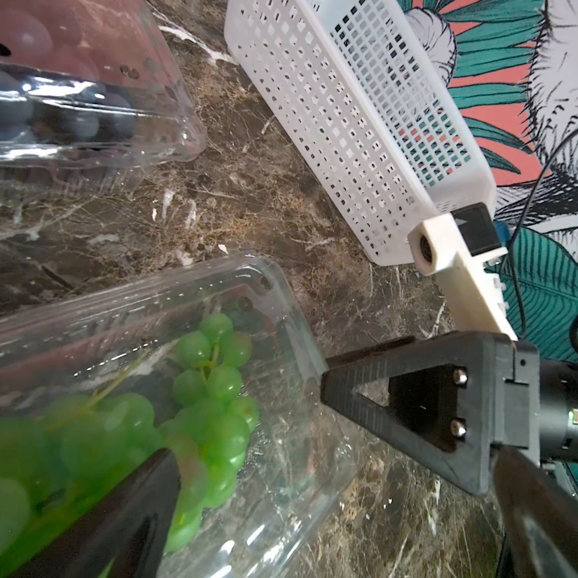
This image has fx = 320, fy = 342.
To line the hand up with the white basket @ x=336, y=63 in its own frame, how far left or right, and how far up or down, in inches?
Right by 0.1 inches, then up by 4.5 inches.
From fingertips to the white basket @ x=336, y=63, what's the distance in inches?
9.9 inches.
